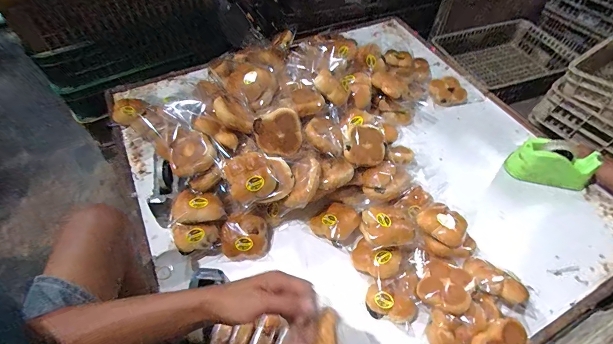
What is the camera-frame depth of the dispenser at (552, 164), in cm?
89.4
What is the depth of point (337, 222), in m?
0.761
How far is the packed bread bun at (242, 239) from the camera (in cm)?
77.3
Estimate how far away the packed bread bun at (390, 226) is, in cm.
74.8
